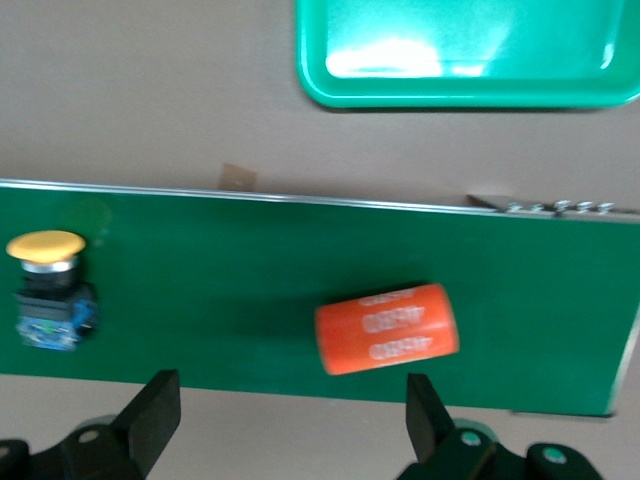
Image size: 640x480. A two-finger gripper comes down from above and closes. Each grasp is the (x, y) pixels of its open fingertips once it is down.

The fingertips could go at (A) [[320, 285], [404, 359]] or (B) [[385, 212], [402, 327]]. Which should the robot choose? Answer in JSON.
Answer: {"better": "A", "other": "finger_hits_object"}

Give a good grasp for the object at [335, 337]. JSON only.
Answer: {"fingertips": [[383, 261], [400, 368]]}

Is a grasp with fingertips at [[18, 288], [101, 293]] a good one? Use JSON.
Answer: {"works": true}

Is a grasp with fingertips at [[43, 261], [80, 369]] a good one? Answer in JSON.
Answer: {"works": false, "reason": "finger_hits_object"}

